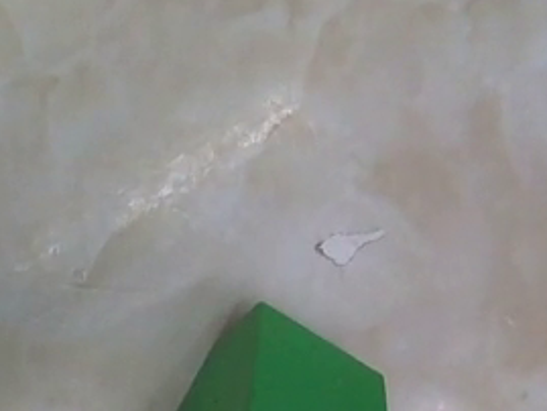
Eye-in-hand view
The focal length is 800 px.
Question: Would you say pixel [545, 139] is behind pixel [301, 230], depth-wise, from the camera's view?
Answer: yes

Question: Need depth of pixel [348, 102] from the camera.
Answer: Roughly 176mm.

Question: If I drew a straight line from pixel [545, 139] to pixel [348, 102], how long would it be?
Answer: Straight line: 56mm.

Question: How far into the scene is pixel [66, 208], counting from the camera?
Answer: That's 150mm.

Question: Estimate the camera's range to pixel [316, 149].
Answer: Close to 172mm.

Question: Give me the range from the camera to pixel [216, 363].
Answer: It's 153mm away.

